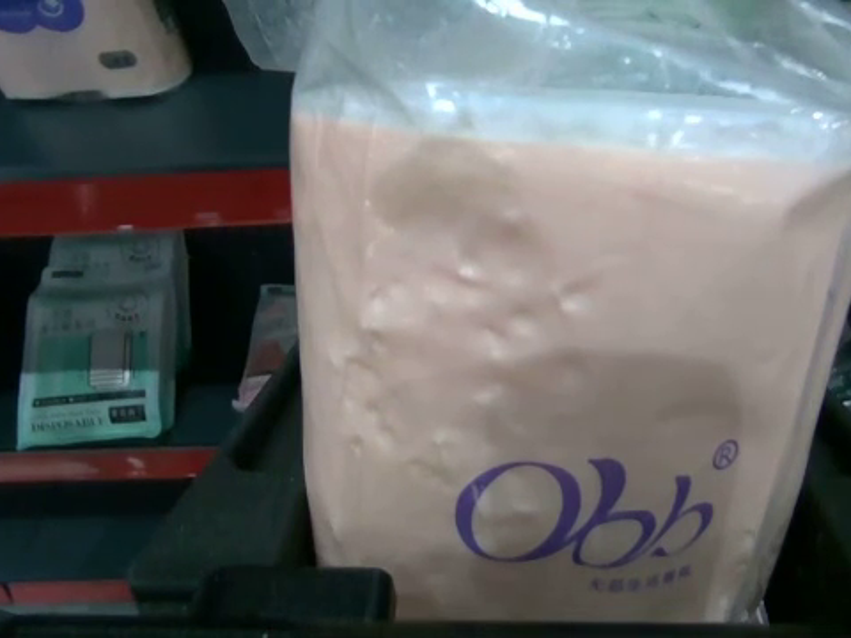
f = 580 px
Before I do anything, I need to know how wide the green wipes pack @ (98,369) is. Report lengths in centimetres. Return JSON.
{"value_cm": 18.1}
